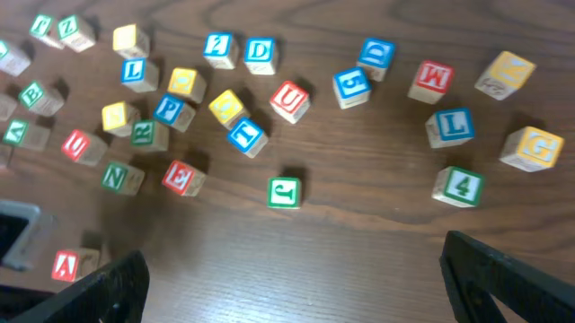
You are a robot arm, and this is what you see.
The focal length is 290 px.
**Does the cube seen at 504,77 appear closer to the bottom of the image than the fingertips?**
No.

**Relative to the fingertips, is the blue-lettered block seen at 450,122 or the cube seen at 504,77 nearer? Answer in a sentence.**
For the blue-lettered block seen at 450,122 versus the cube seen at 504,77, the item nearer the tool tip is the blue-lettered block.

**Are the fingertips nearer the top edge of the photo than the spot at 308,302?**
Yes.

